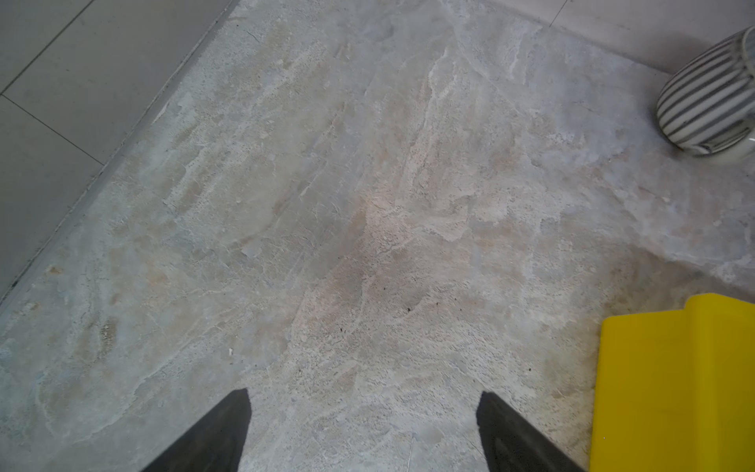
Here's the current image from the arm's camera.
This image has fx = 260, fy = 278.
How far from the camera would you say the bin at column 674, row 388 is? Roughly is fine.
16 centimeters from the camera.
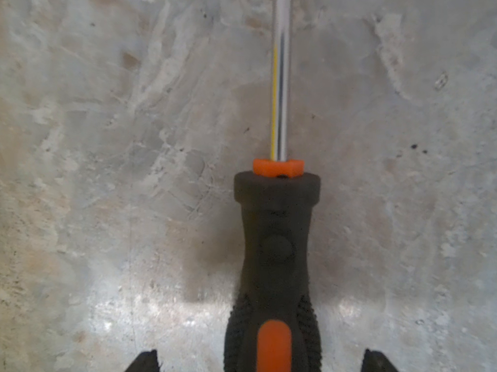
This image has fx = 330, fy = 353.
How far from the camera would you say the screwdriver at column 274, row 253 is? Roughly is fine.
9 centimeters from the camera.
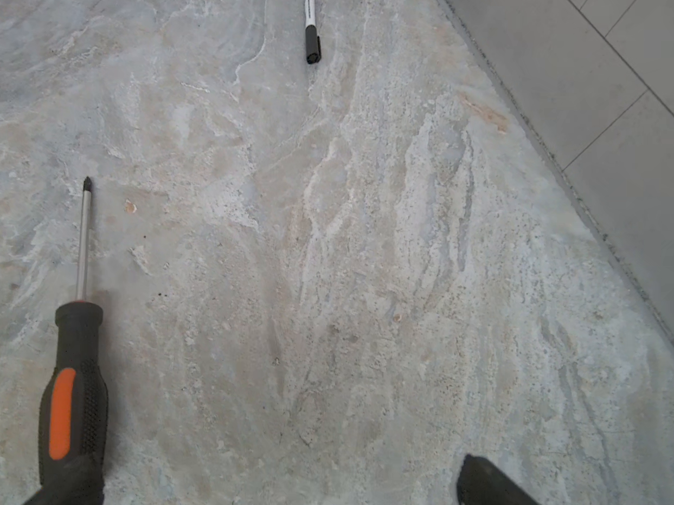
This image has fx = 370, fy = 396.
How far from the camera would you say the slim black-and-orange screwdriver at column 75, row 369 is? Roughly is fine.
19 centimeters from the camera.
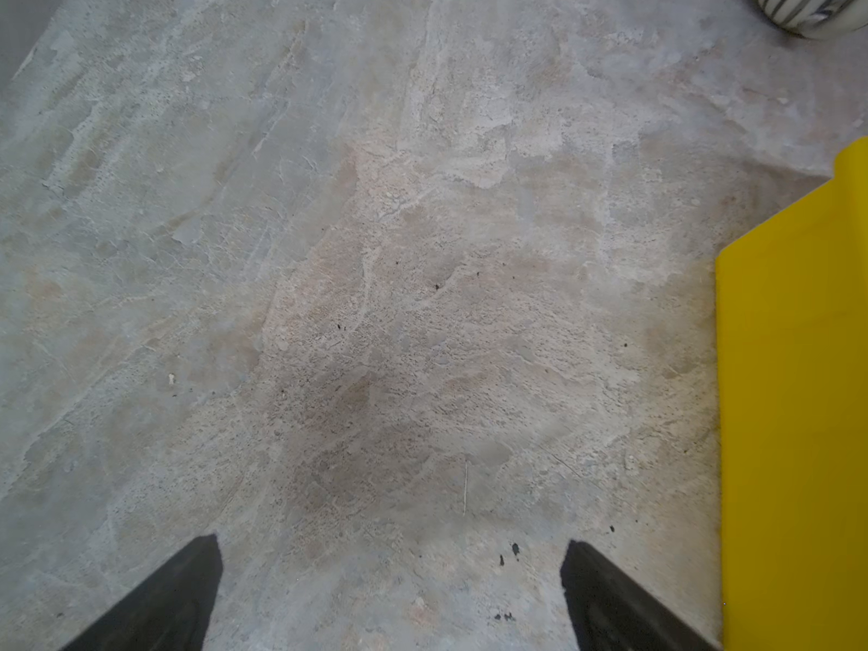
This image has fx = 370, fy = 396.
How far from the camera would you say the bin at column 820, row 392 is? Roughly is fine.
15 centimeters from the camera.
